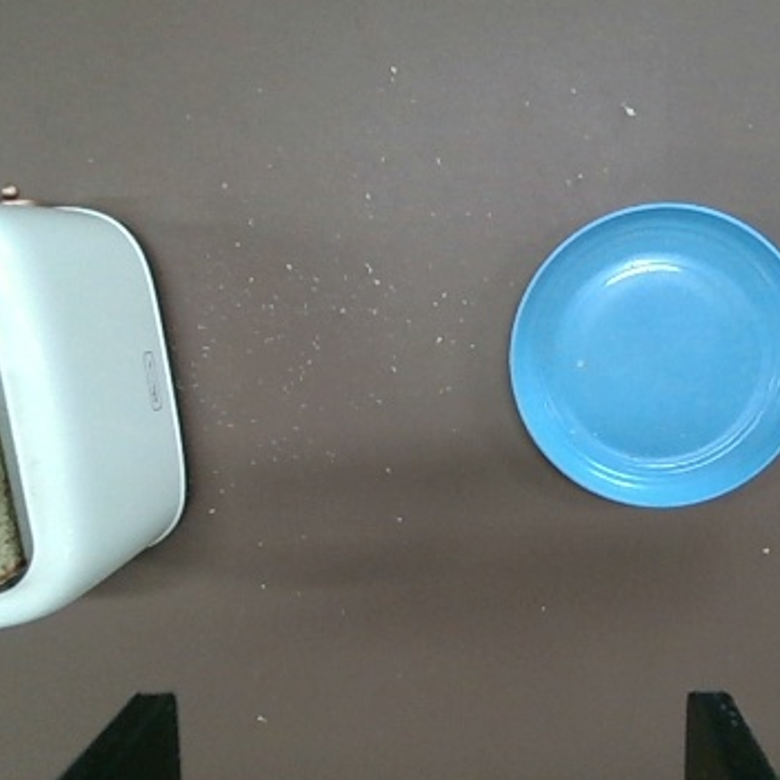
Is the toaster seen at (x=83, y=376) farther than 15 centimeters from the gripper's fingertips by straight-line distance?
Yes
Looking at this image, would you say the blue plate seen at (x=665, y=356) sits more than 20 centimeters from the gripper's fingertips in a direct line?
Yes
